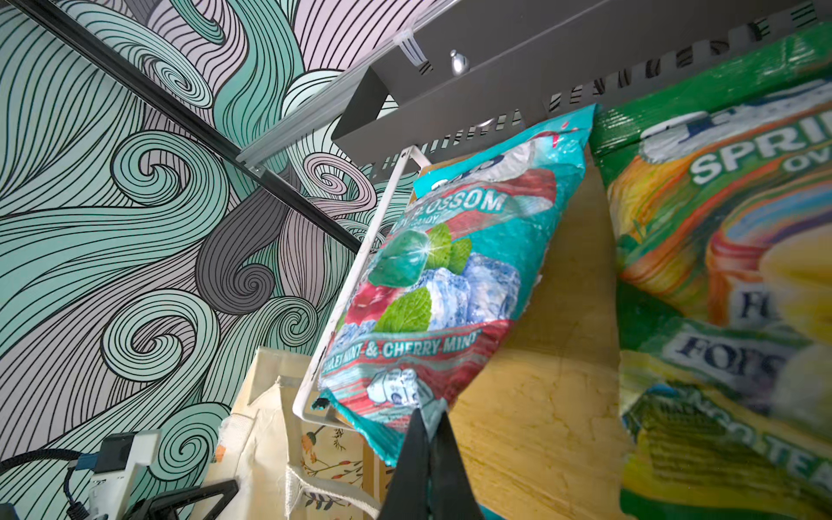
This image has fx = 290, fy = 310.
The sideways correction needed to align the end effector with the green-yellow packet seen at (720,234) is 8.2 cm to the right.
To be aimed dead at the green-yellow packet seen at (720,234), I should move in my camera view up.
The forward distance from the fingertips along the gripper's pointing direction to the green-yellow packet seen at (720,234) is 1.2 cm.
